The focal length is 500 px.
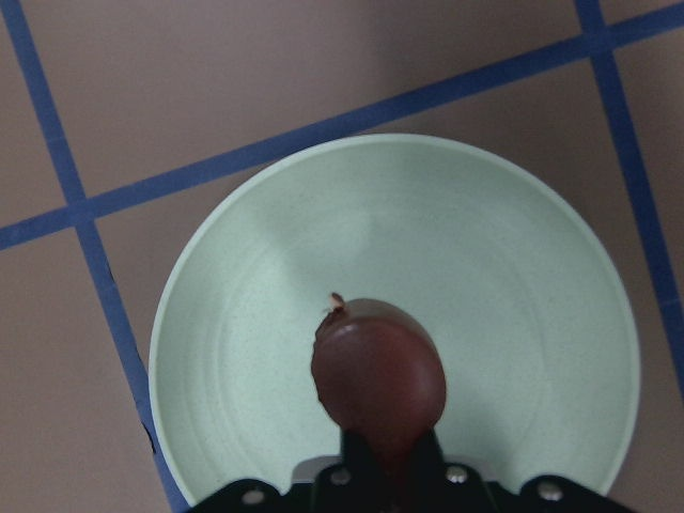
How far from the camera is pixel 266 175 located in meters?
0.19

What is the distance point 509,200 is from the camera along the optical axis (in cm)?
20.0

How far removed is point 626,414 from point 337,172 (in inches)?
5.96

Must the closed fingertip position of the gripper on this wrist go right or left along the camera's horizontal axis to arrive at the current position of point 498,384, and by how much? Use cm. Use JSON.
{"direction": "right", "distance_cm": 5.5}

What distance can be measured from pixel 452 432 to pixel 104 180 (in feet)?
0.64

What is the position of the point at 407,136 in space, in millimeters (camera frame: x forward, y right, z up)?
(190, 24, 47)

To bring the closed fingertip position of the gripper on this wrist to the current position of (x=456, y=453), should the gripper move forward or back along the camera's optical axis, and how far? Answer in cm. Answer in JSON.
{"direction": "forward", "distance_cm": 6.1}

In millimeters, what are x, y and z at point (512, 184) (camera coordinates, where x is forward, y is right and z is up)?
(194, 66, 29)

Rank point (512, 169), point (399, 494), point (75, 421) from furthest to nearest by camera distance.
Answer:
point (75, 421) > point (512, 169) > point (399, 494)

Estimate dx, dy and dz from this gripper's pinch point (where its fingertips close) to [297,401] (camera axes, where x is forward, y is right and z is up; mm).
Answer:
(65, -34, -7)

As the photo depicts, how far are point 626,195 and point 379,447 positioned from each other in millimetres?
157

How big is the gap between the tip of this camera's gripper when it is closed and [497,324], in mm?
84

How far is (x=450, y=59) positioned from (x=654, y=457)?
0.20 metres

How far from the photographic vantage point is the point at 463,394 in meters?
0.22

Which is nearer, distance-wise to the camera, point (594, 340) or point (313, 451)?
point (594, 340)

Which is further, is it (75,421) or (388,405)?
(75,421)

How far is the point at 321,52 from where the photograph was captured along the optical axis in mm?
215

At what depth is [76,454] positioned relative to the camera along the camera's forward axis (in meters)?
0.23

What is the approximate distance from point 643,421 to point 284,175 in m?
0.19

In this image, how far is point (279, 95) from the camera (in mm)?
217

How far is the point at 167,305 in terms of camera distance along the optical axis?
0.20 m

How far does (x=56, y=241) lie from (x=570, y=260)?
22.6cm

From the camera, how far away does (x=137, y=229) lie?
0.23 metres

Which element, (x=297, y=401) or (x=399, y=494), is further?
(x=297, y=401)

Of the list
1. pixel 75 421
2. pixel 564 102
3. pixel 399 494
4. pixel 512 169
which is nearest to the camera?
pixel 399 494

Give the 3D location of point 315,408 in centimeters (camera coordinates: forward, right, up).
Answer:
(22.6, -1.3, -6.8)

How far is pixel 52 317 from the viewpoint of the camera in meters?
0.23
